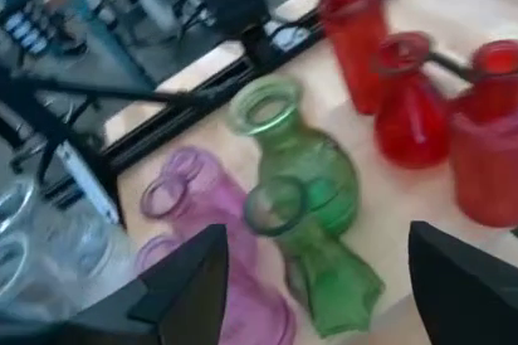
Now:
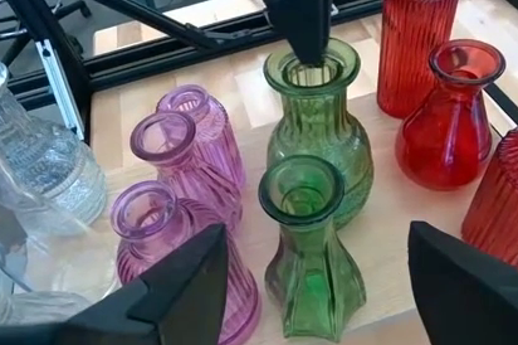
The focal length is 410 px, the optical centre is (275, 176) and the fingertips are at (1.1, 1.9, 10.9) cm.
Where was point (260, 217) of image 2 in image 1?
[262, 239]
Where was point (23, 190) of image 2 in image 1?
[69, 275]
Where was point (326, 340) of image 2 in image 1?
[358, 331]
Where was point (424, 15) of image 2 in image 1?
[358, 24]
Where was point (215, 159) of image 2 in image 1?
[219, 201]
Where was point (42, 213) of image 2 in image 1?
[90, 290]
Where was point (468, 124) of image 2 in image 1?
[424, 103]
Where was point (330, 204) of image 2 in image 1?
[300, 211]
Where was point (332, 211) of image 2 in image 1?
[303, 216]
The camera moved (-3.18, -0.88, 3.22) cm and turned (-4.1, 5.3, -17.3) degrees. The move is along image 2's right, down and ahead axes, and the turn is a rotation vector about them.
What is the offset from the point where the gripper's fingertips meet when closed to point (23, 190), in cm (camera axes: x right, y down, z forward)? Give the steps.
Match in image 1: (69, 275)
Lens distortion: small
Without the rotation = (69, 275) rotated by (4.1, -5.3, 17.3) degrees = (5, 175)
Shift in x = 5 − 23 = -18 px
Pixels from centre = 5 − 275 = -270 px
Depth = (focal length × move right − pixels from centre × move ahead) / shift = (410 × (-3.18) − (-270) × 3.22) / (-18) = (-1303.8 − (-869.4)) / (-18) = -434.4 / (-18) = 24.1 cm
Right of the camera ≈ -15.0 cm
Down from the camera ≈ 0.8 cm
From the fingertips = (right, down, depth) − fingertips = (-15.0, 0.8, 24.1) − (1.1, 1.9, 10.9) = (-16.1, -1.1, 13.2) cm
Between the fingers? no
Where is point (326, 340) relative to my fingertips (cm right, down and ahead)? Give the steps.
Match in image 1: (358, 331)
Lens distortion: small
Without the rotation = (358, 331) rotated by (4.1, -5.3, 17.3) degrees = (275, 309)
Shift in x = 275 − 326 = -51 px
Pixels from centre = 275 − 275 = 0 px
Depth = (focal length × move right − pixels from centre × move ahead) / shift = (410 × (-3.18) − 0 × 3.22) / (-51) = (-1303.8 − 0) / (-51) = -1303.8 / (-51) = 25.6 cm
Right of the camera = (x − centre x) × depth / focal length = (326 − 275) × 25.6 / 410 = 3.2 cm
Down from the camera = (y − centre y) × depth / focal length = (340 − 176) × 25.6 / 410 = 10.2 cm
From the fingertips = (right, down, depth) − fingertips = (3.2, 10.2, 25.6) − (1.1, 1.9, 10.9) = (2.1, 8.3, 14.7) cm
Between the fingers? no
